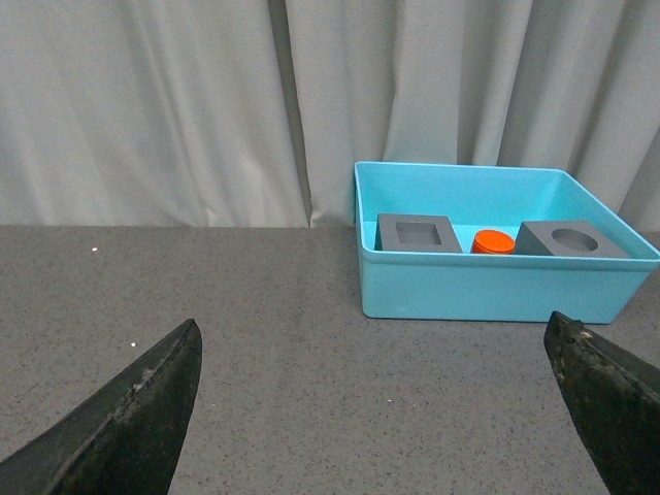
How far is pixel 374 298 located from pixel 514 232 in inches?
12.69

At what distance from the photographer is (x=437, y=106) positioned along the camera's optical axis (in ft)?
1.842

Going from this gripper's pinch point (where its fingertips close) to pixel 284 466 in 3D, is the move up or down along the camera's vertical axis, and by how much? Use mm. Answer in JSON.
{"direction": "down", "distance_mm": 156}

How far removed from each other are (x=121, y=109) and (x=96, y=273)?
222 mm

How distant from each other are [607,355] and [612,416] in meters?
0.012

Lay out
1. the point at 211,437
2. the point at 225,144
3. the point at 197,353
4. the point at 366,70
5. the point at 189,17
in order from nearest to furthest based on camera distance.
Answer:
1. the point at 197,353
2. the point at 211,437
3. the point at 189,17
4. the point at 366,70
5. the point at 225,144

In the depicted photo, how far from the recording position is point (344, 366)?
0.423 meters

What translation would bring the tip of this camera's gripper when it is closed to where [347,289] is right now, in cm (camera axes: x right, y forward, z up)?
(1.2, 42.7, -2.7)

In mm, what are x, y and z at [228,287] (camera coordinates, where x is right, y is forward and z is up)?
(-129, 527, -43)

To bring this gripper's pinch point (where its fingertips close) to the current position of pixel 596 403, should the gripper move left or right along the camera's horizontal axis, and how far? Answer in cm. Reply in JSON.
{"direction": "right", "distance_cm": 4.4}

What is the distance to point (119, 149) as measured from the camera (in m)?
0.574

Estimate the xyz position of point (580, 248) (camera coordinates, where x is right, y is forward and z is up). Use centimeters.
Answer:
(30.2, 49.1, 0.7)

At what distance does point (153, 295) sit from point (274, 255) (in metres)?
0.169

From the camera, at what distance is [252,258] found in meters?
0.582

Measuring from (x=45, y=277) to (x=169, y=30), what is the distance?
1.152 feet

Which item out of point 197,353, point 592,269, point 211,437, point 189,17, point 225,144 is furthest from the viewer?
point 225,144

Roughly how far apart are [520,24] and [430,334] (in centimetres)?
39.5

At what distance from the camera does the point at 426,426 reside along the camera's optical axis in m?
0.368

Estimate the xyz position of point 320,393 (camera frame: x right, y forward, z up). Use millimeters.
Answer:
(-9, 395, -134)

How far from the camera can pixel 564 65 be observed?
21.42 inches

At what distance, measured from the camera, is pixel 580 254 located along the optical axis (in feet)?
1.499

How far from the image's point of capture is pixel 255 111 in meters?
0.550

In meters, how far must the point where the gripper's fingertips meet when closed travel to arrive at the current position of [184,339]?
0.044

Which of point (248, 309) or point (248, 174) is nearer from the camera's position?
point (248, 309)

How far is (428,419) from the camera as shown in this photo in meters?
0.374

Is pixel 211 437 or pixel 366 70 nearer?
pixel 211 437

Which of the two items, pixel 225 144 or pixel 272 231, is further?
pixel 272 231
